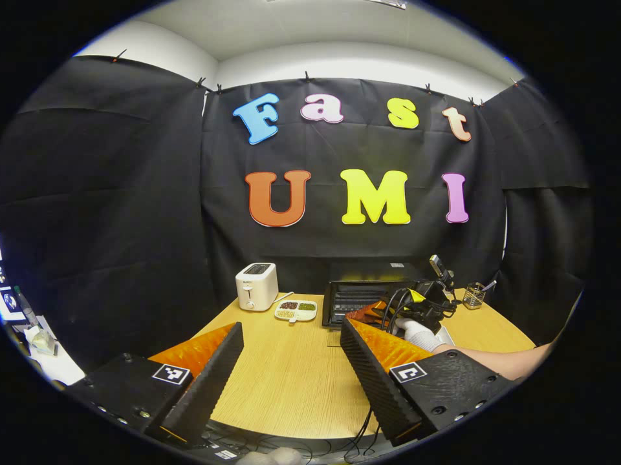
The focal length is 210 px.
Point (244, 186) — depth, in inches? Roughly is fine.
=> around 38 inches
need distance the white divided dish at (296, 310) to the white toaster at (256, 285)
Give it in inches. Roughly is fine.
=> around 7 inches
Which is farther out, the white toaster at (256, 285) or the wooden table at (288, 387)?
=> the white toaster
